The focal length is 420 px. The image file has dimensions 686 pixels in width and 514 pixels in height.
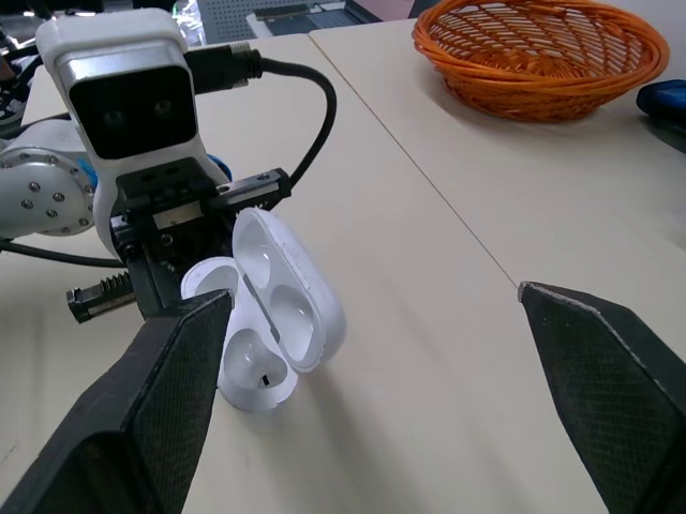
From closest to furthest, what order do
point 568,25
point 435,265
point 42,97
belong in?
point 435,265, point 42,97, point 568,25

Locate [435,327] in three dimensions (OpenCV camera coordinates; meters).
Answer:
(0.063, 0.047, 0.292)

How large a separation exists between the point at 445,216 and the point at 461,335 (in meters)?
0.12

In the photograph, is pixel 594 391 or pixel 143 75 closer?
pixel 594 391

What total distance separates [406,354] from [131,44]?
0.728 feet

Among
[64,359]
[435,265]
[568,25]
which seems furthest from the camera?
[568,25]

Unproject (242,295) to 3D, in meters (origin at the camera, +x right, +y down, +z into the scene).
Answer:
(-0.037, 0.013, 0.153)

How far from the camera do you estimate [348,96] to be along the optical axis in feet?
1.69

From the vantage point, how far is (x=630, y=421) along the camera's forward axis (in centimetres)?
6.4

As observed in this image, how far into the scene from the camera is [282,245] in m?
0.12

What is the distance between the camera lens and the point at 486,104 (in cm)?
49.4

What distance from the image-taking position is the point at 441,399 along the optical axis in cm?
25.3

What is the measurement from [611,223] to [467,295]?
172 millimetres

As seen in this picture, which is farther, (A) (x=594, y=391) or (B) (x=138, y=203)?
(B) (x=138, y=203)

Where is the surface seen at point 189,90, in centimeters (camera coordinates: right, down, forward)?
(-5.9, -6.4, 15.8)

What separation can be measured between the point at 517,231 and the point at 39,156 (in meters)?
0.35

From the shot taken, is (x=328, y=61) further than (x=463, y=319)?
Yes

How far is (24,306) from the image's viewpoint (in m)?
0.27

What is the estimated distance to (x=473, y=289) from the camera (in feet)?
1.04

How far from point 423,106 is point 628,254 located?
0.28m

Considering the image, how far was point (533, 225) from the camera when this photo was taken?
37.0 cm

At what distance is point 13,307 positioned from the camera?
26.8cm

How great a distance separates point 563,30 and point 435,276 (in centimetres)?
45.8
